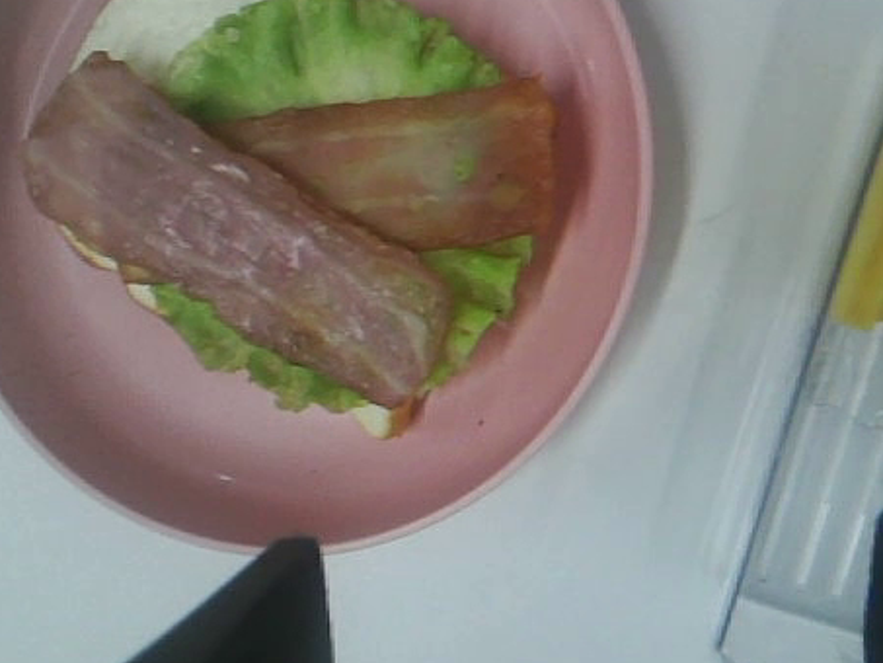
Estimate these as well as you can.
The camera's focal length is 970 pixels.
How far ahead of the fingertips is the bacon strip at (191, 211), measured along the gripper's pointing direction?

16.6 cm

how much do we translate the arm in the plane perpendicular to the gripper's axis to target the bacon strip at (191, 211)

10.3 cm to the left / 0.9 cm up

